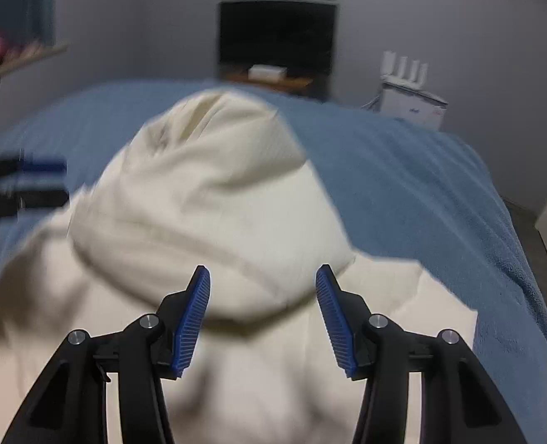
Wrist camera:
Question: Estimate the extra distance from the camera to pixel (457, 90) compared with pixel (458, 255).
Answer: Approximately 72.7cm.

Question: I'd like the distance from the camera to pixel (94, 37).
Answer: Around 102.1cm.

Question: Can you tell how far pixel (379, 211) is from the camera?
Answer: Estimated at 32.4cm.

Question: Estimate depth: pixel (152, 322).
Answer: Estimated at 7.0cm.

